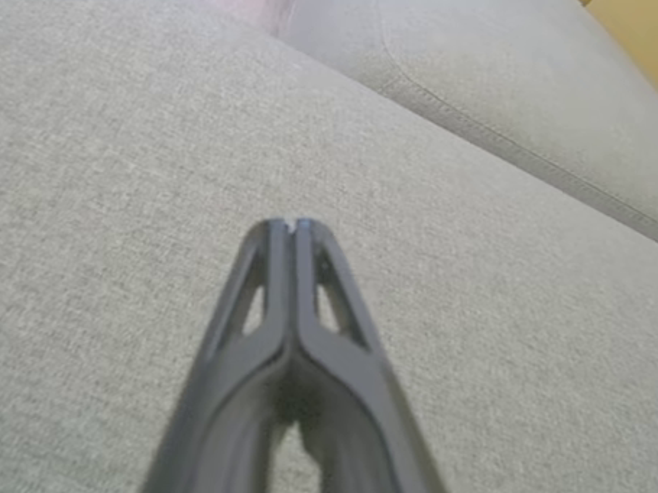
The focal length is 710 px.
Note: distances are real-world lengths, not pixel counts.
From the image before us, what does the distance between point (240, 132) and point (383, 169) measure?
8.0cm

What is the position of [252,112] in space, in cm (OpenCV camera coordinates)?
(-3.5, -6.1, 31.5)

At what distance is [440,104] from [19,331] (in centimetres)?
50.5

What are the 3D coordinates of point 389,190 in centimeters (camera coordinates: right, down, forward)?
(2.7, -2.6, 32.7)

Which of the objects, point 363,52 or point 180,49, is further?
point 363,52

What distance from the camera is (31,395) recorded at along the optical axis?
167 millimetres

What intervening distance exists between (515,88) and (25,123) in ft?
1.798

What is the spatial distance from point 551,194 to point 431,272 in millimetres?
202

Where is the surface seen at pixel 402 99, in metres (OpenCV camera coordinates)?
(0.066, -0.133, 0.633)

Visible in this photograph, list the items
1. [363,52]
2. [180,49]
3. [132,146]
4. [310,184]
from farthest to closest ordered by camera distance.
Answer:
1. [363,52]
2. [180,49]
3. [310,184]
4. [132,146]

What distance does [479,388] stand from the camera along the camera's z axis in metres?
0.255

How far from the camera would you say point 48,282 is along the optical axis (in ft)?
0.624

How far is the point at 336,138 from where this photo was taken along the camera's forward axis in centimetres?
34.0

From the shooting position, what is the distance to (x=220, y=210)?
249 mm

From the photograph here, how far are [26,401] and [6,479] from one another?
0.019 metres

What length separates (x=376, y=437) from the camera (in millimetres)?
71

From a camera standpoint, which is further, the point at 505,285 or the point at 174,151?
the point at 505,285

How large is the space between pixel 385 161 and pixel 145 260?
167mm

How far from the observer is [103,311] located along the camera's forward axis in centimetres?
19.4

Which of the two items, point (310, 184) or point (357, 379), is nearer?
point (357, 379)

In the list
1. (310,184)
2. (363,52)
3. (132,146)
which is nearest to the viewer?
(132,146)

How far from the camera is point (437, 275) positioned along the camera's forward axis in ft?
0.960

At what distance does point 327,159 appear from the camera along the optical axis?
317mm
